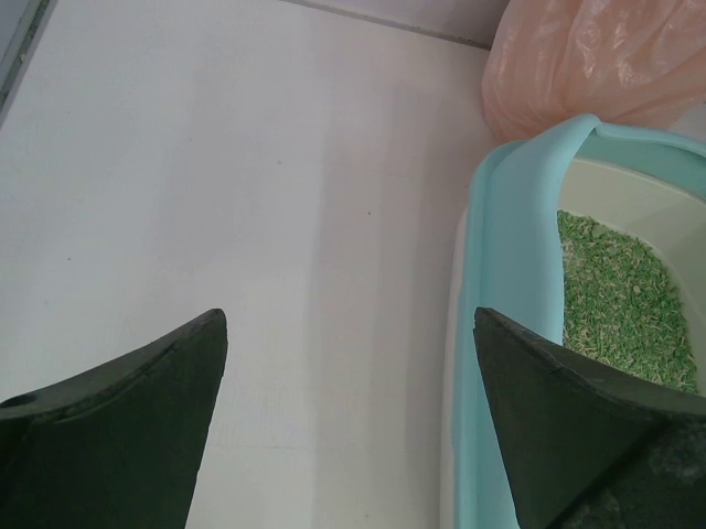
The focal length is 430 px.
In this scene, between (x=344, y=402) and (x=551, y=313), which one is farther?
(x=344, y=402)

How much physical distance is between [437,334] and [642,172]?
0.268 meters

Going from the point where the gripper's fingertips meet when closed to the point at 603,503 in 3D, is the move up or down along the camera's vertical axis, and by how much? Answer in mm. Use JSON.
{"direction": "down", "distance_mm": 23}

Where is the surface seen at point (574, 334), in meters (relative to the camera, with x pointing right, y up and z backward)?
(0.219, -0.070, -0.429)

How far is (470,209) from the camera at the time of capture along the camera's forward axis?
0.375 metres

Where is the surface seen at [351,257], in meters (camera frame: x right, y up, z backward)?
(-0.005, 0.008, -0.439)

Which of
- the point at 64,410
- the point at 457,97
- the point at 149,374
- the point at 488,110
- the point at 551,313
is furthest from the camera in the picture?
the point at 457,97

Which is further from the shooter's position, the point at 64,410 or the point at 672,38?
the point at 672,38

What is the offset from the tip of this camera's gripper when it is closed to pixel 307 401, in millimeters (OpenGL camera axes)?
(-41, -102, -229)

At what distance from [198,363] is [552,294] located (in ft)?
0.793

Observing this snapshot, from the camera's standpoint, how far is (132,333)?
366mm

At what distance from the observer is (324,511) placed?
350mm

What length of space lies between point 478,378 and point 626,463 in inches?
9.94

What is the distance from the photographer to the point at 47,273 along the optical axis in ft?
1.208

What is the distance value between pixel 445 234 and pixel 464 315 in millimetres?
161

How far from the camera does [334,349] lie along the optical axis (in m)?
0.401

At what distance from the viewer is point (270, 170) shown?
0.455 metres

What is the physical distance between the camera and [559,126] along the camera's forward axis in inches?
13.56

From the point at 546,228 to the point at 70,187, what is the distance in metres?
0.419

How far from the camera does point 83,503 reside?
7.2cm

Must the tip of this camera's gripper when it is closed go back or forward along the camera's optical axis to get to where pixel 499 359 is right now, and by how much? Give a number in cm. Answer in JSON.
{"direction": "back", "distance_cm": 2.5}

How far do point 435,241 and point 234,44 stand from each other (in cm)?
33.4

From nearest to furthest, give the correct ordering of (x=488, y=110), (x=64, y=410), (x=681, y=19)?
(x=64, y=410)
(x=681, y=19)
(x=488, y=110)

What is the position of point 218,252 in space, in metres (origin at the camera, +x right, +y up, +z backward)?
(-0.131, 0.012, -0.409)

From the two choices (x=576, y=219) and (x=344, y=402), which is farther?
(x=576, y=219)

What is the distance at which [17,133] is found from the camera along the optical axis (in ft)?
1.340

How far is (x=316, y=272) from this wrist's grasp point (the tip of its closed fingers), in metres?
0.278
